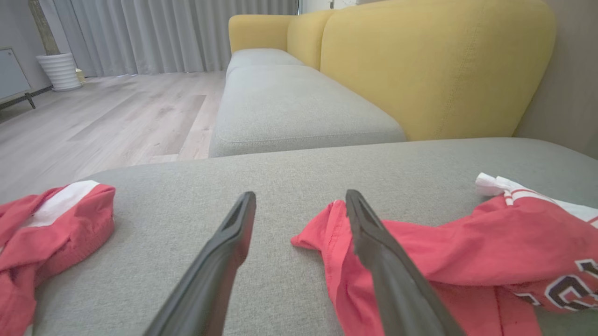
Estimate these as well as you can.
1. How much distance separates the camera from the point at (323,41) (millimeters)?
1409 mm or so.
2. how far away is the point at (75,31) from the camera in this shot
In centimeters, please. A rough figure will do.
Somewhere near 272 cm.
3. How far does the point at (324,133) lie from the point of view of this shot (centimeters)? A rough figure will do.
Somewhere near 60 cm.
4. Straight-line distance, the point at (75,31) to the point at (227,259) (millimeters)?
4318 mm
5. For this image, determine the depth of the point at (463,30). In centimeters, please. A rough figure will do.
I'd say 52 cm.
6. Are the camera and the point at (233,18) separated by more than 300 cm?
No.
